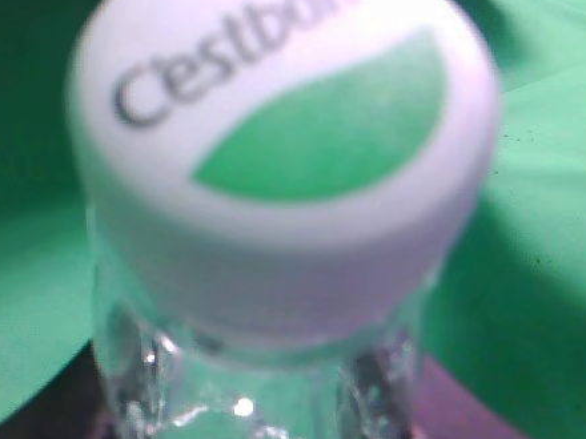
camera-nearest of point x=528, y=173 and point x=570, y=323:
Point x=570, y=323.
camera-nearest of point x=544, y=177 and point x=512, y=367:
Point x=512, y=367.
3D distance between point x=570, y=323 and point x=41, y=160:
0.39 m.
